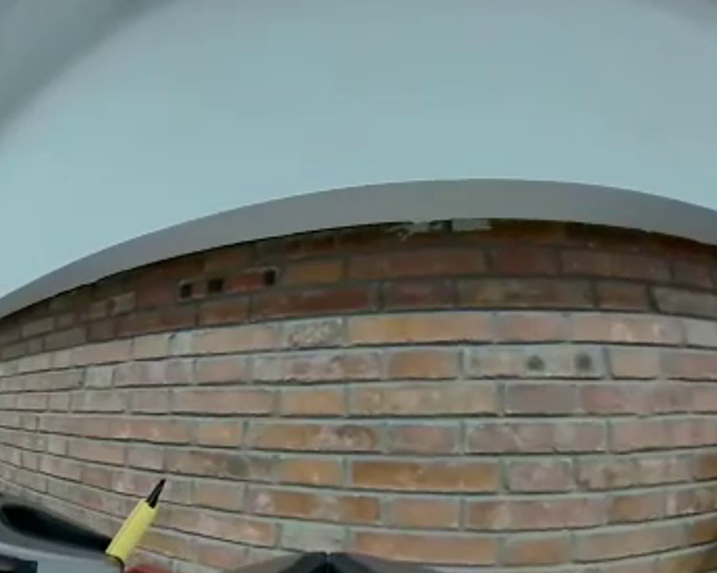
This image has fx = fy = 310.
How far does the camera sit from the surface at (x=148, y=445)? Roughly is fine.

The surface at (x=148, y=445) sits about 49 cm away.

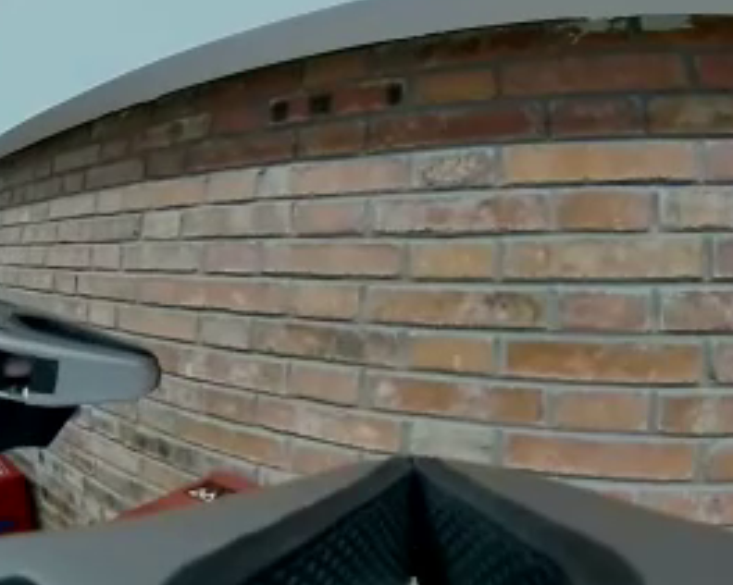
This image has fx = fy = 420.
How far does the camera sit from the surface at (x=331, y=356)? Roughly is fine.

The surface at (x=331, y=356) sits about 58 cm away.

